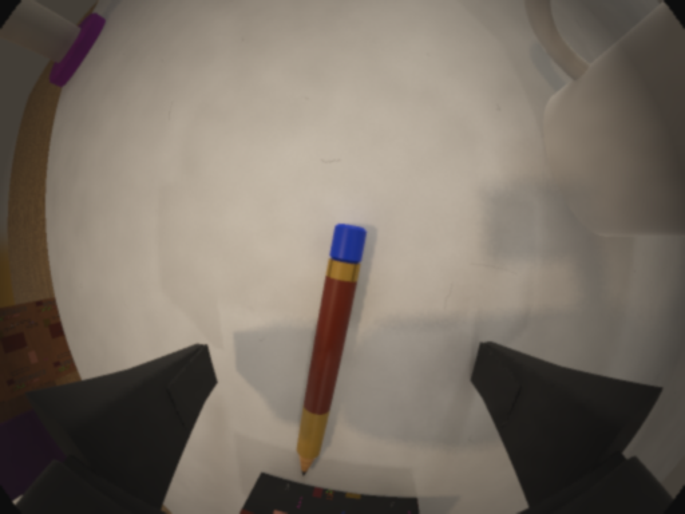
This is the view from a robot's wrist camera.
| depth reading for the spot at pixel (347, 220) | 79 millimetres. |
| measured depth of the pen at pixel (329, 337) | 72 millimetres. |
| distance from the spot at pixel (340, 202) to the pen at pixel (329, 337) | 41 millimetres. |
